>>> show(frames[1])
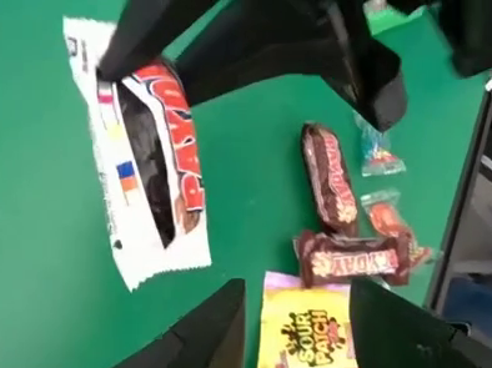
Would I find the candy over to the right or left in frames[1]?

Right.

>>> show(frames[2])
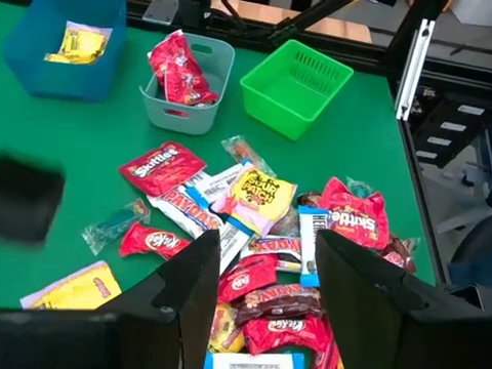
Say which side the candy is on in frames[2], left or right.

Left.

